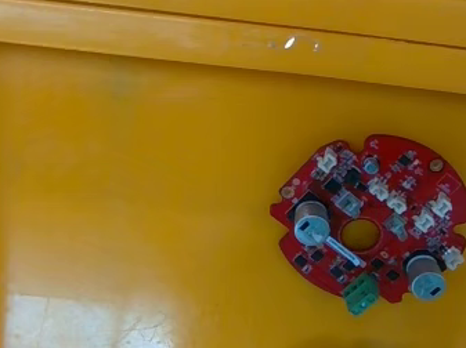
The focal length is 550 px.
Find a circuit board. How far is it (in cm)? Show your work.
Pixel: (409, 199)
Edges: (293, 266), (451, 167)
Size in the image = sqrt((451 - 293)**2 + (266 - 167)**2) = 186 px
Physical size ~ 9.1 cm
Depth = focal length * physical size / size in the image = 550 * 9.1 / 186 = 26.9 cm
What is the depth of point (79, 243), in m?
0.271
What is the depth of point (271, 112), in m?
0.253
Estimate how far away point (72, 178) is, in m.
0.261
